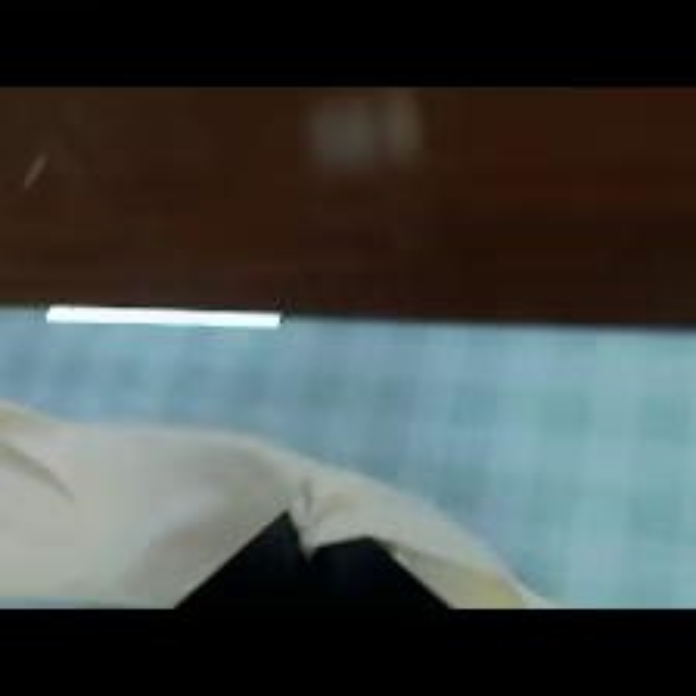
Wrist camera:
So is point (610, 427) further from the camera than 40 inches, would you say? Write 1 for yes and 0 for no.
0
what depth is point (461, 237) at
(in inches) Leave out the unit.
23.5
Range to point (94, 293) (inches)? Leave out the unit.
29.4
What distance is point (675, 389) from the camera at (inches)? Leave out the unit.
23.1
